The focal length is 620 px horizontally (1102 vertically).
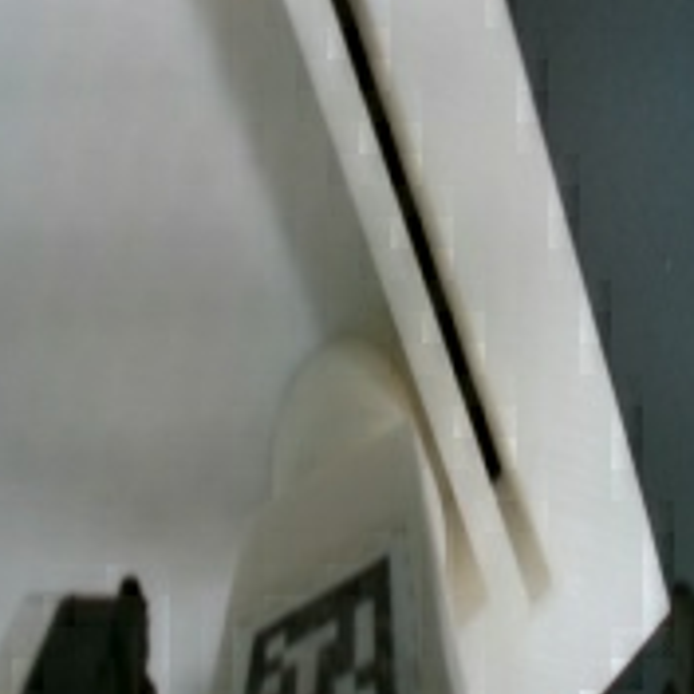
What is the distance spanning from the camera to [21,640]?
0.253ft

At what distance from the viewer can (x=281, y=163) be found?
0.126 m

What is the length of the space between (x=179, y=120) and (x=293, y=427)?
4.1 centimetres

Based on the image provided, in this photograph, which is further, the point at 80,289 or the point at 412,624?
the point at 80,289

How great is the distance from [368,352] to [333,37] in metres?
0.041

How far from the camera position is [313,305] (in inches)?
5.21

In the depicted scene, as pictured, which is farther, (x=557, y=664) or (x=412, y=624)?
(x=557, y=664)

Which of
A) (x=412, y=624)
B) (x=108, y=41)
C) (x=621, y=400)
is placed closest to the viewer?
(x=412, y=624)

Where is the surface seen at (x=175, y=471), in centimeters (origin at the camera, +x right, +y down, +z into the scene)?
(-3.7, 1.5, 13.6)

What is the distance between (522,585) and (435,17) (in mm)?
63

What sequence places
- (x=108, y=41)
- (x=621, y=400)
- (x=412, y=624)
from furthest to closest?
(x=621, y=400)
(x=108, y=41)
(x=412, y=624)

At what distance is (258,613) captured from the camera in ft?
0.285

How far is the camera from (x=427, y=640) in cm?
7.6

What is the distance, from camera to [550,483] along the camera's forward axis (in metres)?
0.118

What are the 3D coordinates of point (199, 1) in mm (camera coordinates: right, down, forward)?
(-28, -37, 119)

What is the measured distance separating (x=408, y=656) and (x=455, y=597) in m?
0.050

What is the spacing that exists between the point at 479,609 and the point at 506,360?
2.8 centimetres

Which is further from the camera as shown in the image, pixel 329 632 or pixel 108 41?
pixel 108 41

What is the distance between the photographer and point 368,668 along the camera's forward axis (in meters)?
0.076

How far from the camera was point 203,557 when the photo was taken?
14.0 cm

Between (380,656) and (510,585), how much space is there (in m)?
0.052

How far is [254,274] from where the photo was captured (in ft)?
0.426

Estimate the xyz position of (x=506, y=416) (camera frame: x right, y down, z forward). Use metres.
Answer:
(0.029, 0.007, 0.114)
